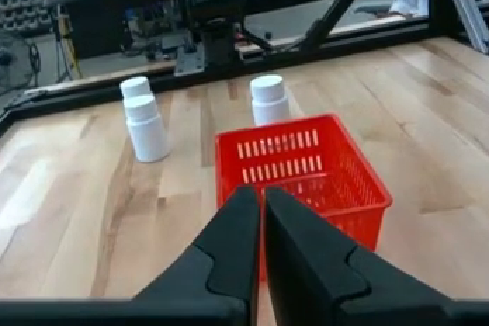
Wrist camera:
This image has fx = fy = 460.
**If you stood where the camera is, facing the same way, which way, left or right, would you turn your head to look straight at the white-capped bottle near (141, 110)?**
left

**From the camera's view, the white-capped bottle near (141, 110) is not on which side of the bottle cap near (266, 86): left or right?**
right

